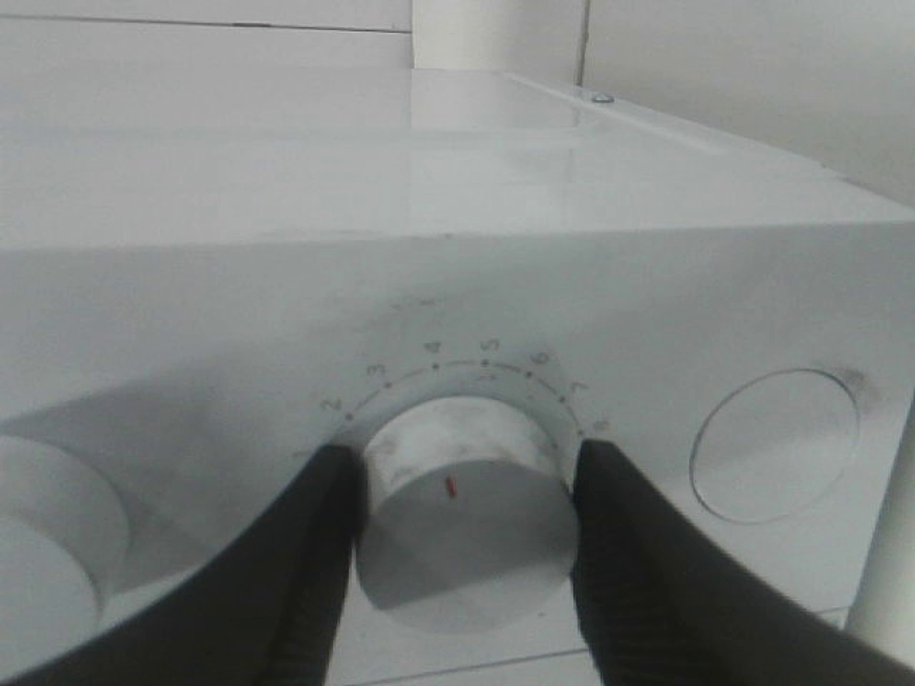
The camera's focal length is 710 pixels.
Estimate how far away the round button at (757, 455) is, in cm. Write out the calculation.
Actual size ≈ 3.4 cm
Edge pixels: (695, 490), (854, 402)
Apparent size = √((854 − 695)² + (490 − 402)²) = 182 px
Distance from the camera = focal length × actual size / apparent size = 710 × 3.4 / 182 = 13.3 cm
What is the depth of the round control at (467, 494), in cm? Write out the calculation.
Actual size ≈ 3.7 cm
Edge pixels: (467, 398), (467, 630)
Apparent size = 630 − 398 = 232 px
Distance from the camera = focal length × actual size / apparent size = 710 × 3.7 / 232 = 11.3 cm
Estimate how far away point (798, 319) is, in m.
0.129
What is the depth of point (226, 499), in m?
0.119
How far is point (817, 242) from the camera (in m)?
0.124
